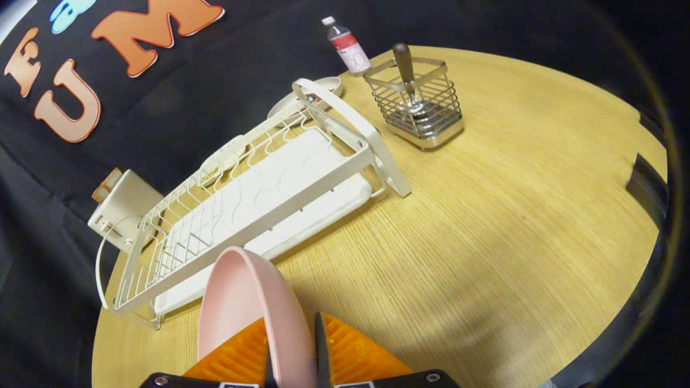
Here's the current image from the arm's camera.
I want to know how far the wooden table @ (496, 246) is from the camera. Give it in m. I'd say 0.181 m.
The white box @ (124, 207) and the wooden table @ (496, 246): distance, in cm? I get 64.3 cm.
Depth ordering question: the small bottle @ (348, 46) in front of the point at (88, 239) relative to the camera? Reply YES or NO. YES
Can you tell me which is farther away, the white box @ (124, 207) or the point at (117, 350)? Farther: the white box @ (124, 207)
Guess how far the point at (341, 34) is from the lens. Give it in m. The depth is 0.485 m.
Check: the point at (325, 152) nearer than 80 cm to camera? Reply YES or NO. YES
